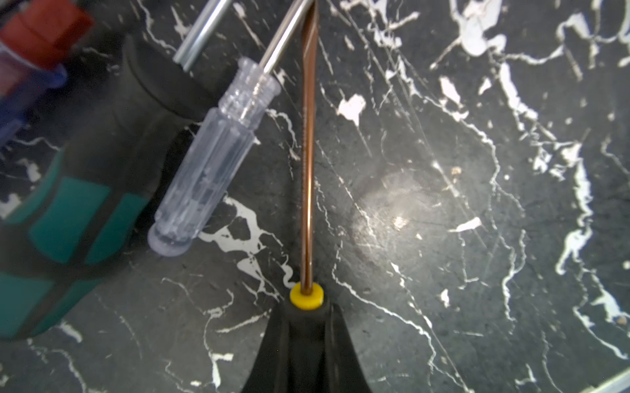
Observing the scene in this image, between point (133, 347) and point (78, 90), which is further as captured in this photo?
point (133, 347)

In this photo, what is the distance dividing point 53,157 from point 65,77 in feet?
0.099

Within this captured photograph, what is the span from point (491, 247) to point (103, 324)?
18.2 cm

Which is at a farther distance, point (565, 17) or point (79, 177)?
point (565, 17)

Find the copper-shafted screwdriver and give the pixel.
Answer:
(308, 170)

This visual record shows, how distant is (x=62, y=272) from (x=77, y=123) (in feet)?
0.177

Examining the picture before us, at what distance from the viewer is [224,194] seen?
0.093 metres

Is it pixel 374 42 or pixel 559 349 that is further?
pixel 559 349

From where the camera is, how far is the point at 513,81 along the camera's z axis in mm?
89

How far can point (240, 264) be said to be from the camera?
0.099 m

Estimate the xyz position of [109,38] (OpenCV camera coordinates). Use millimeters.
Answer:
(-74, -54, 82)

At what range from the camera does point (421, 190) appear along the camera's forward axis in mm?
95

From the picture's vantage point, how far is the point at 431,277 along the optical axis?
10.3 cm

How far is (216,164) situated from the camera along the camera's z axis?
3.06 inches

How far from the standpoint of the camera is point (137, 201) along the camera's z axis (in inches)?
2.92

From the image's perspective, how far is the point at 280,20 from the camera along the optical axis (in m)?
0.083

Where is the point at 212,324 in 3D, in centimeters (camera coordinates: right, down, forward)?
(-4.5, 5.8, 10.4)

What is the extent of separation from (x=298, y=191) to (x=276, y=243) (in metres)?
0.024
